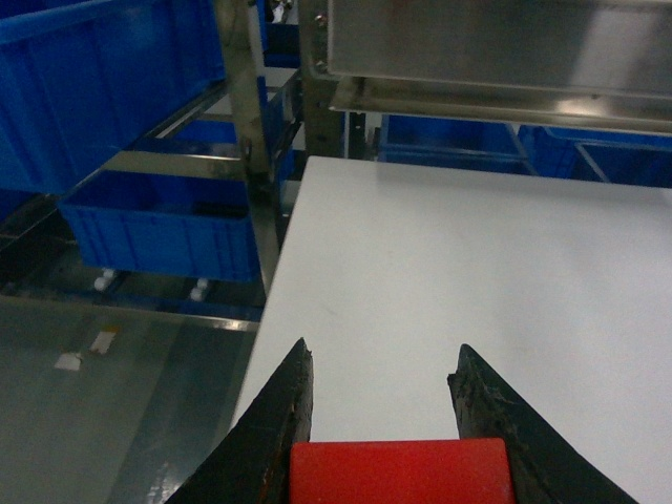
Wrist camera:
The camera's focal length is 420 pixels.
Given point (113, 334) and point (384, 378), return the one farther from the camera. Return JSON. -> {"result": "point (113, 334)"}
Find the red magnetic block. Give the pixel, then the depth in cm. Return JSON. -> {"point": [399, 473], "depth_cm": 6.3}
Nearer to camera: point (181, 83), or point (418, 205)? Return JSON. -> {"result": "point (418, 205)"}
